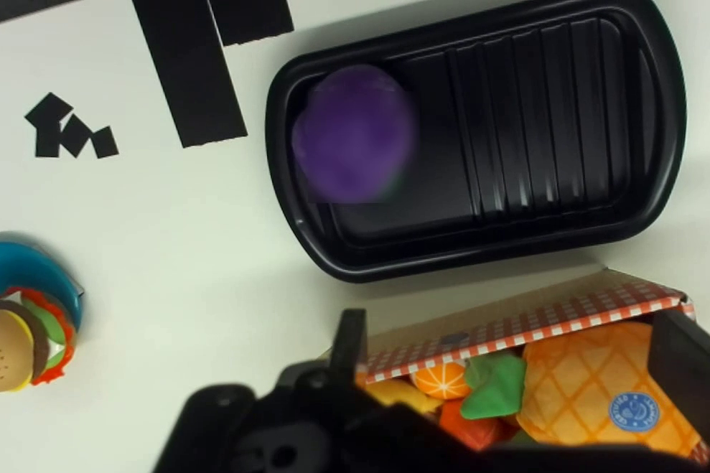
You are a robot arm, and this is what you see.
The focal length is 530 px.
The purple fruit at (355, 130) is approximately 0.066 meters in width.
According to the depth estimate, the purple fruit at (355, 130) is 0.294 meters from the camera.
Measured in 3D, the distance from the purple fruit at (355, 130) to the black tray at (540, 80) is 0.127 meters.
